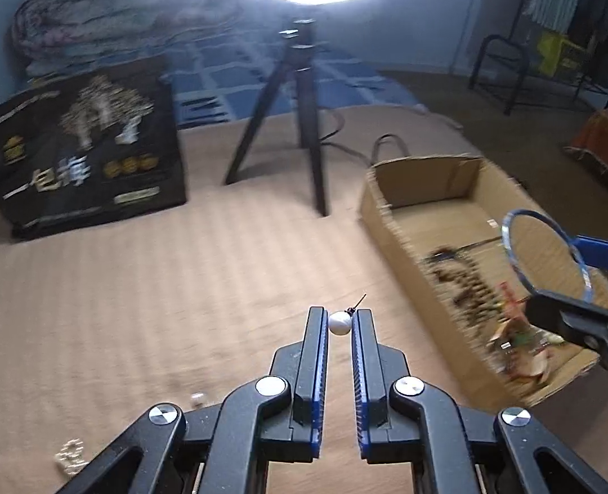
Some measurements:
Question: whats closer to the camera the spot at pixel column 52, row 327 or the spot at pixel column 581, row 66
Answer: the spot at pixel column 52, row 327

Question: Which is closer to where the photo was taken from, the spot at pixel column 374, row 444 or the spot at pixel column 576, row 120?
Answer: the spot at pixel column 374, row 444

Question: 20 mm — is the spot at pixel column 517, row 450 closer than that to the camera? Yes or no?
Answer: no

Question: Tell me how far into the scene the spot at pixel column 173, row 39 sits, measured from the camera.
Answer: around 843 mm

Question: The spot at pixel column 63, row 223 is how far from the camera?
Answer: around 323 mm

